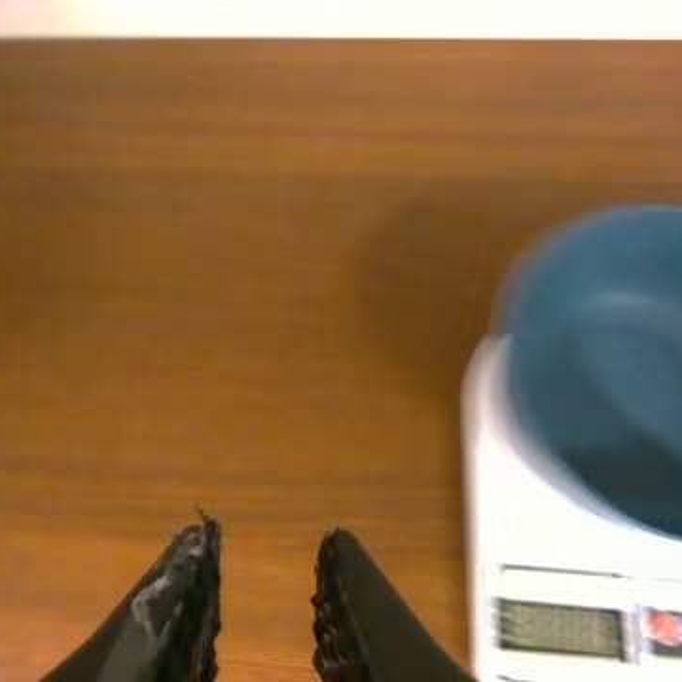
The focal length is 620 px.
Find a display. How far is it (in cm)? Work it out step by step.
Location: (550, 628)
Endpoints: (501, 623), (621, 635)
Span in pixels = sqrt((621 - 501)^2 + (635 - 623)^2) = 121 px
Physical span ≈ 6.0 cm
Distance = focal length * physical span / span in pixels = 620 * 6.0 / 121 = 30.7 cm
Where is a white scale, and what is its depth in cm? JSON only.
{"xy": [609, 603], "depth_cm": 31.1}
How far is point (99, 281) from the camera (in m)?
0.44
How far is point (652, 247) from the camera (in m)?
0.32
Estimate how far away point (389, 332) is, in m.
0.41
